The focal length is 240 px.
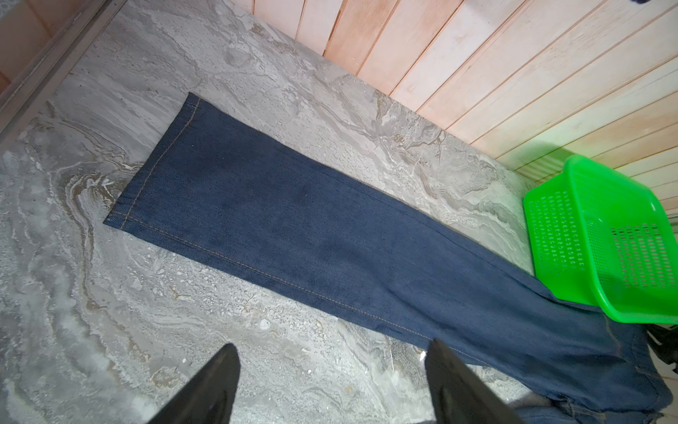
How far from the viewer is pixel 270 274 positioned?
272mm

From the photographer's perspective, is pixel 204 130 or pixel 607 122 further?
pixel 607 122

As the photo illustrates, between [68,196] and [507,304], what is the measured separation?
23.21 inches

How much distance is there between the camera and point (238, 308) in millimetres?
253

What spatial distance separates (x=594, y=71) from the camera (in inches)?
13.81

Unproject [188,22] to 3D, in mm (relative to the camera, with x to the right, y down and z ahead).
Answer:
(-186, -240, 309)

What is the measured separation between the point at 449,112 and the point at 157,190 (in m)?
0.48

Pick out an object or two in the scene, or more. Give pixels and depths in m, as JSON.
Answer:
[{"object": "basket", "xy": [550, 239], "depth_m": 0.430}]

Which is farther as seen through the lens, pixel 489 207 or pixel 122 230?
pixel 489 207

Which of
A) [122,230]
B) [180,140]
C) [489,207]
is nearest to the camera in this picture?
[122,230]

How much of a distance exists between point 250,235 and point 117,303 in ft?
0.42

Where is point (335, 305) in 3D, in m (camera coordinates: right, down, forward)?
(0.005, 0.099, 0.291)

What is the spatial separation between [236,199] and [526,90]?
1.583ft

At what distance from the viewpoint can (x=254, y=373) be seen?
244mm

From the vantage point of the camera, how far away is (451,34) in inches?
13.45

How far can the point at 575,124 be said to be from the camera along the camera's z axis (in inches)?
16.85

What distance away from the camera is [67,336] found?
0.20m

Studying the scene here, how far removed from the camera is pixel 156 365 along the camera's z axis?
0.711 feet
